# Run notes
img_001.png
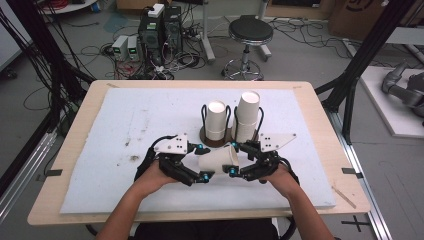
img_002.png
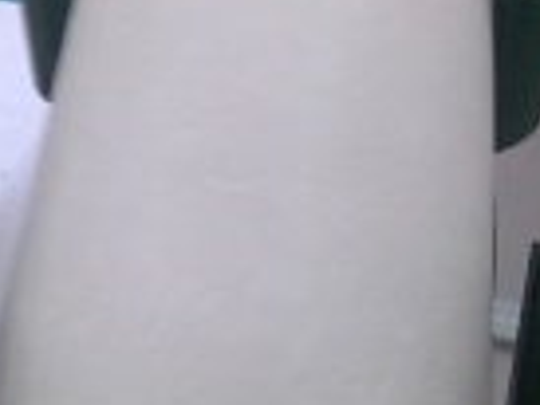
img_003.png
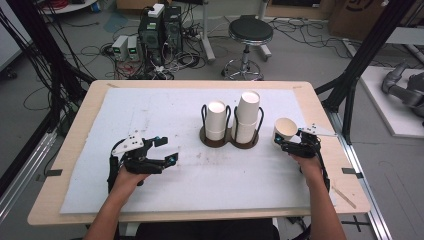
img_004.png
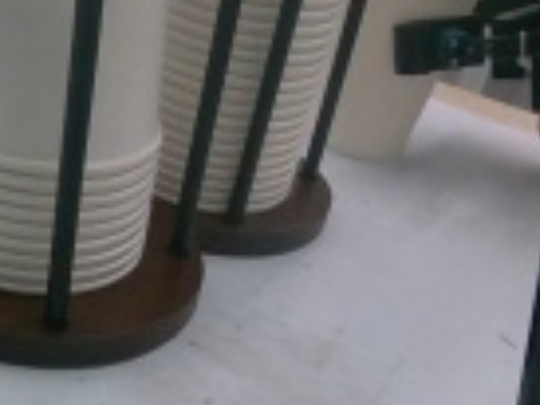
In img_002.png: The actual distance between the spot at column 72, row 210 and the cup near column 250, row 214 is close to two centimetres.
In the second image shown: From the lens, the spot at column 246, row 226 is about ten centimetres away.
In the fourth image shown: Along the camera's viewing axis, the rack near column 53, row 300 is twenty-four centimetres out.
